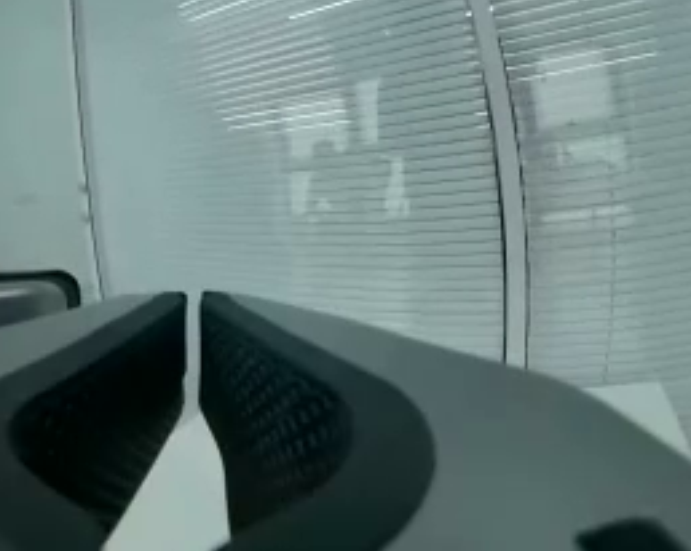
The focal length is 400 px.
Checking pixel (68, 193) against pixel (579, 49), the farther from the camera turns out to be pixel (68, 193).
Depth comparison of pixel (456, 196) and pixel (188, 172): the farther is pixel (188, 172).
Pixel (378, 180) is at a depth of 79 cm.
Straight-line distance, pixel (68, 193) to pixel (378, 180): 98 cm.
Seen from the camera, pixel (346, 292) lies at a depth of 89 cm.
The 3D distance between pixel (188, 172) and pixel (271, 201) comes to 24 cm.
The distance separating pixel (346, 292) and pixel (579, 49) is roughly 62 cm.
